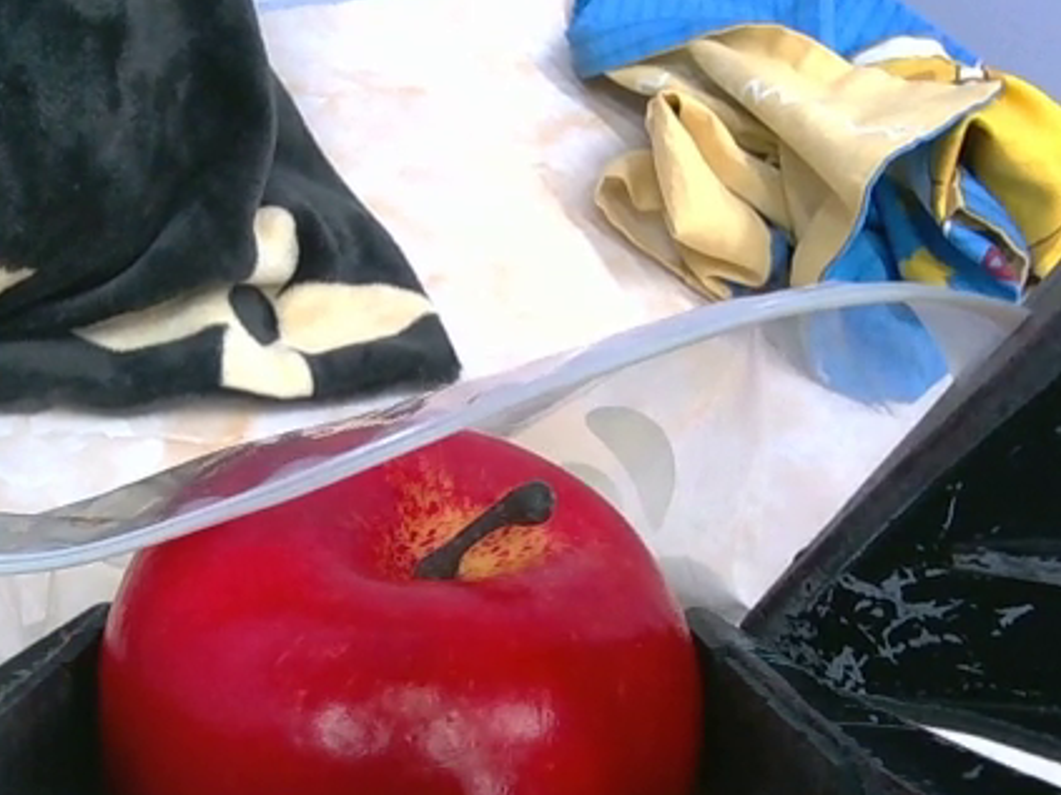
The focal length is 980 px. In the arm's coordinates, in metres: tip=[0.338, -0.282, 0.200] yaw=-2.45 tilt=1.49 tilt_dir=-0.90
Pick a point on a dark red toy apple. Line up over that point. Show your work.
Dark red toy apple: at (402, 695)
Where the gripper would land: (402, 634)
Error right in the picture ≈ -0.005 m
Error up in the picture ≈ -0.027 m
Picture right, in the arm's axes = (cos(yaw), sin(yaw)) = (cos(-2.45), sin(-2.45)) = (-0.770, -0.638)
Picture up, in the arm's axes = (-sin(yaw), cos(yaw)) = (0.638, -0.770)
Move = error right × picture right + error up × picture up = -0.005 × (-0.770, -0.638) + (-0.027) × (0.638, -0.770) = (-0.013, 0.024) m
Target = tip + move = (0.338, -0.282) + (-0.013, 0.024) = (0.325, -0.258) m
Length of the move = √((-0.013)² + 0.024²) = 0.027 m
Lined up before moving (within 0.02 m)? 0.027 ≥ 0.02, so no
